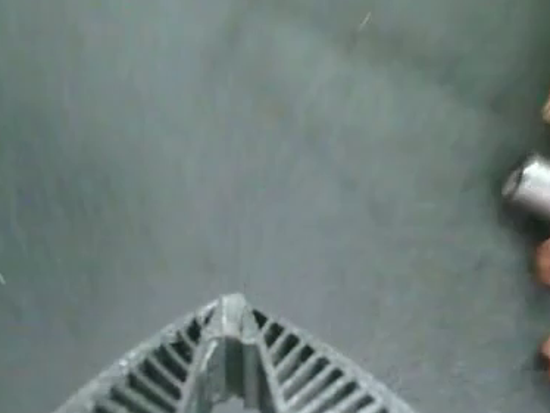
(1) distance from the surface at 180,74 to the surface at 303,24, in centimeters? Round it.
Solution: It comes to 4 centimeters.
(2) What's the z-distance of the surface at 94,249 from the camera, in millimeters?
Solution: Somewhere near 194 millimeters.
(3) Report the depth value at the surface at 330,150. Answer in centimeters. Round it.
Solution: The surface at 330,150 sits about 21 centimeters away.
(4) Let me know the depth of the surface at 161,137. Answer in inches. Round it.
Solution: I'd say 8 inches.
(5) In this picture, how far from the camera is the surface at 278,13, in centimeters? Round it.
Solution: Estimated at 22 centimeters.
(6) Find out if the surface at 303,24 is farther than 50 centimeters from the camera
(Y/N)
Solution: N
